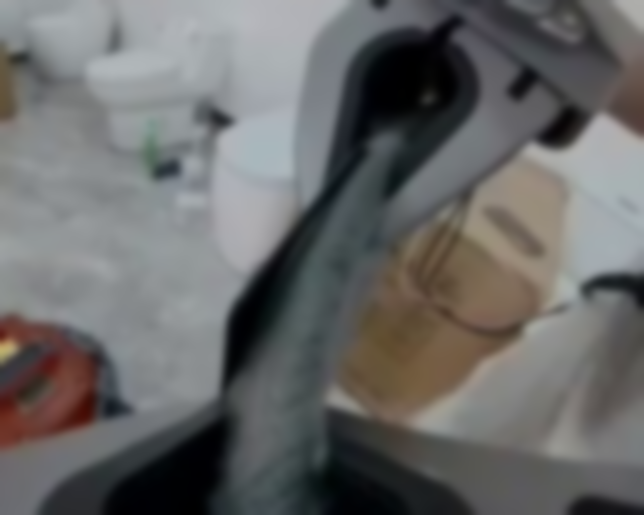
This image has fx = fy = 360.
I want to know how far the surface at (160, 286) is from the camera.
115.4 cm
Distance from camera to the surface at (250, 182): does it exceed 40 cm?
yes
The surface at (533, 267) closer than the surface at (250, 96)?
yes
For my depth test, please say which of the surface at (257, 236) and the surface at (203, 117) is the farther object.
the surface at (203, 117)
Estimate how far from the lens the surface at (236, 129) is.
109.8 cm
